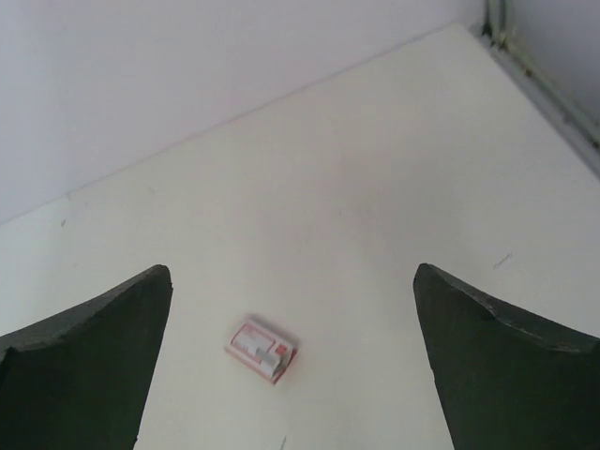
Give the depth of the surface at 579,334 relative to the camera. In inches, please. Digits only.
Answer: 3.4
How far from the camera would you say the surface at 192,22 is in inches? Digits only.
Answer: 20.8
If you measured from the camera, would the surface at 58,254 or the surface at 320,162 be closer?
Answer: surface at 320,162
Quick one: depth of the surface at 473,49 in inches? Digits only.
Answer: 21.1
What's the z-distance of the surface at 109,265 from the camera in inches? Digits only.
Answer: 22.1
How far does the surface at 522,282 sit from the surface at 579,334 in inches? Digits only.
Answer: 11.8
